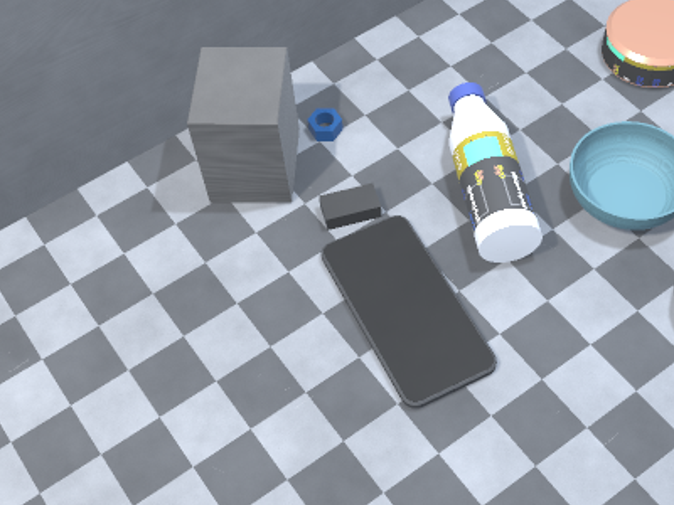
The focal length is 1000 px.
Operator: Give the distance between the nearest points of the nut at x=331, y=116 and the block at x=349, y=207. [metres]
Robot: 0.06 m
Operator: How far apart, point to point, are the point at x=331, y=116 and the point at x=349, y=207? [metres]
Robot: 0.10 m
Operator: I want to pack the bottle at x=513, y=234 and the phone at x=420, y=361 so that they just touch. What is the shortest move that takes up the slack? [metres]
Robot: 0.03 m
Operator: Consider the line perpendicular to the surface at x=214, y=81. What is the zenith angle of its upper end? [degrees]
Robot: 0°
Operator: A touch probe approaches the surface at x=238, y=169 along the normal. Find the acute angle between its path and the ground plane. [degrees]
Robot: 0°
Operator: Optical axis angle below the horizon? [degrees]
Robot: 56°
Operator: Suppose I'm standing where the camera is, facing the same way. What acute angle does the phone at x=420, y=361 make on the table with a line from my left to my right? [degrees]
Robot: 65°
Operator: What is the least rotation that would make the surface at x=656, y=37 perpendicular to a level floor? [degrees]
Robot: 90°
